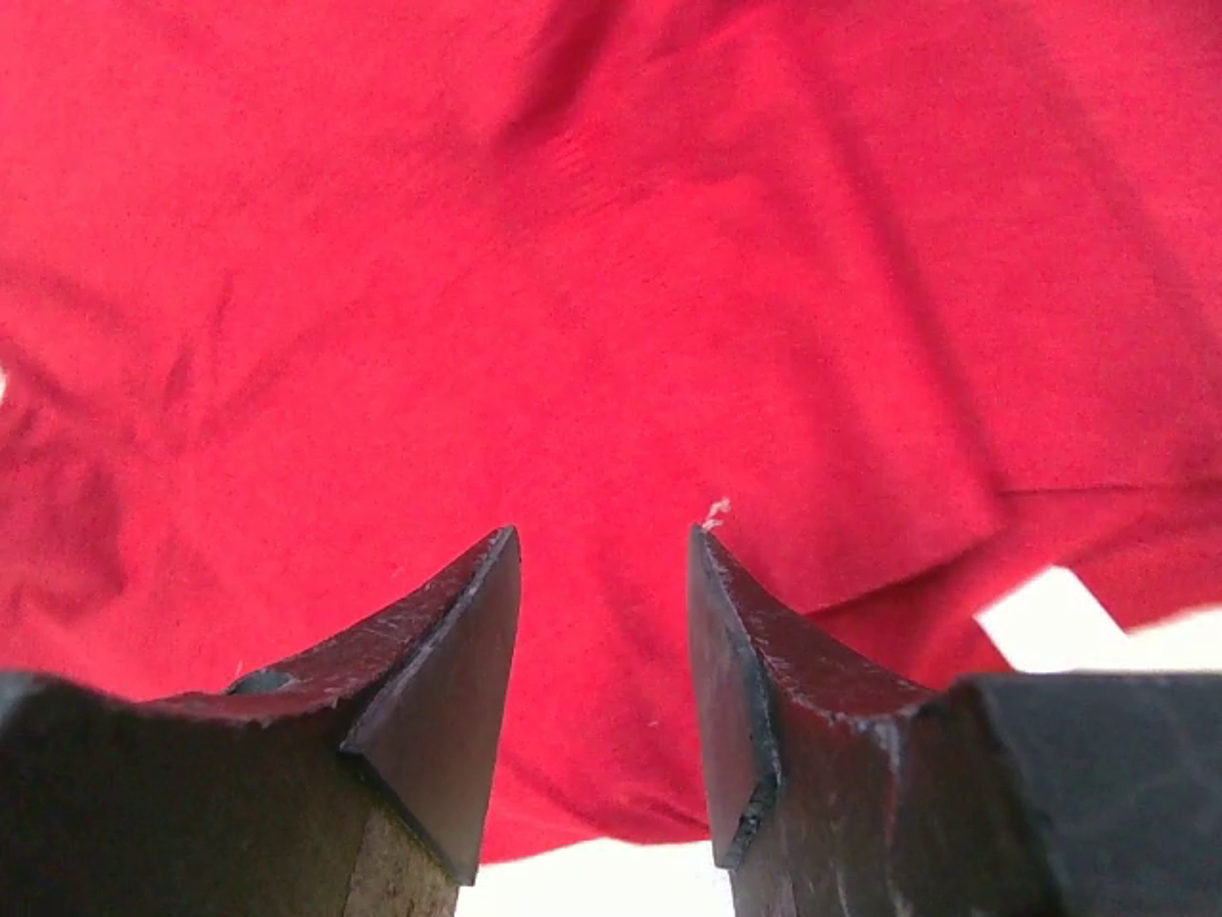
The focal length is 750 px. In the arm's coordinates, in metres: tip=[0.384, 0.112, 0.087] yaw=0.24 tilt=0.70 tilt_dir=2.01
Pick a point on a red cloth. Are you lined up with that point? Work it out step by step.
Red cloth: pixel (375, 281)
Spot straight below the gripper: (650, 474)
Offset right in the picture ≈ -0.084 m
Offset up in the picture ≈ 0.055 m
Picture right, in the arm's axes = (cos(yaw), sin(yaw)) = (cos(0.24), sin(0.24)) = (0.971, 0.238)
Picture up, in the arm's axes = (-sin(yaw), cos(yaw)) = (-0.238, 0.971)
Move = offset right × picture right + offset up × picture up = -0.084 × (0.971, 0.238) + 0.055 × (-0.238, 0.971) = (-0.095, 0.033) m
New position = tip + move = (0.384, 0.112) + (-0.095, 0.033) = (0.289, 0.145) m
Distance to move = √((-0.095)² + 0.033²) = 0.101 m
Lined up (within 0.02 m)? 0.101 ≥ 0.02, so no
